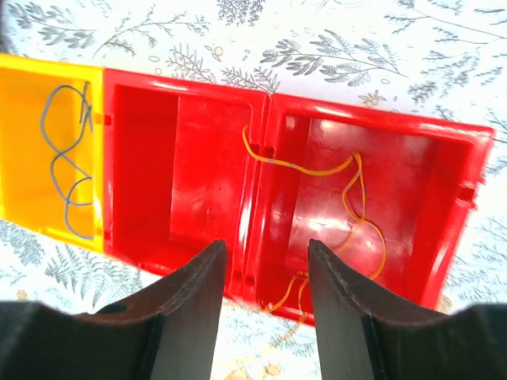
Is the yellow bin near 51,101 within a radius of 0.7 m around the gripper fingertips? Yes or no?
Yes.

